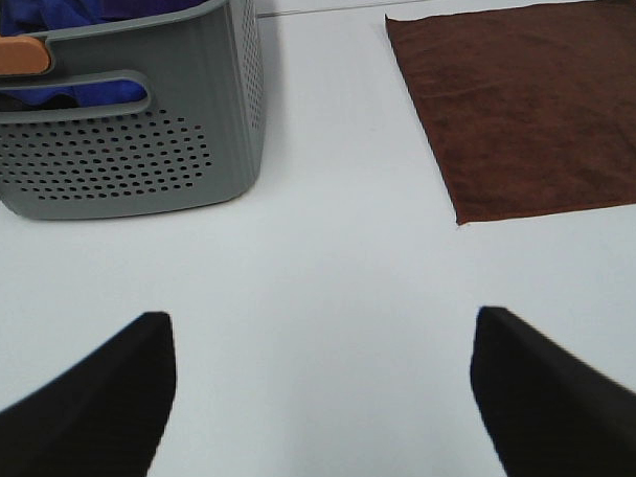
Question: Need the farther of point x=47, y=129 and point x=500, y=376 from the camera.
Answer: point x=47, y=129

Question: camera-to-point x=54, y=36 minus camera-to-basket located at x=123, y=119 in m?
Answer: Approximately -0.059 m.

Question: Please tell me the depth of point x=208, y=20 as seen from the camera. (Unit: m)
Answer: Maybe 0.338 m.

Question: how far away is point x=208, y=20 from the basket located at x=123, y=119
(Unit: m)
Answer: Just about 0.099 m.

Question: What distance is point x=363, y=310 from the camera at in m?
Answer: Around 0.405 m.

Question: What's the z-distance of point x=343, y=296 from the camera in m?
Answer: I'd estimate 0.413 m.

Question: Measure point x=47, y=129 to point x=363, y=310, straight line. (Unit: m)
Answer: My estimate is 0.271 m.

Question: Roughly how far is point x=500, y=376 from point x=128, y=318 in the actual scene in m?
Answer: Approximately 0.357 m.

